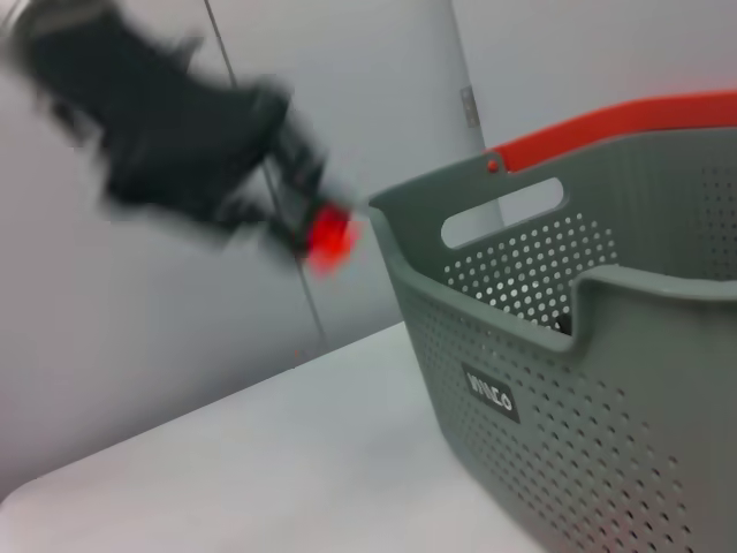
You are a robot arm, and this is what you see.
**camera-to-pixel 209,27 minus camera-to-bin at 575,391?**
Around 40.9cm.

**Does pixel 567,98 appear deeper in the image than pixel 653,490?**
Yep.

**How far are the bin at 575,391 and pixel 457,186 from each other?**
Around 27.1cm.

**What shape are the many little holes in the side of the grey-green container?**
Round

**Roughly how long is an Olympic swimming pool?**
50 metres

**Under 40cm from the camera, pixel 150,240?**
Nope.

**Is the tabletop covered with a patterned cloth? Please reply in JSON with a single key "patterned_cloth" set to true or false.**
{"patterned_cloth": false}

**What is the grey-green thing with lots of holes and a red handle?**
A plastic basket

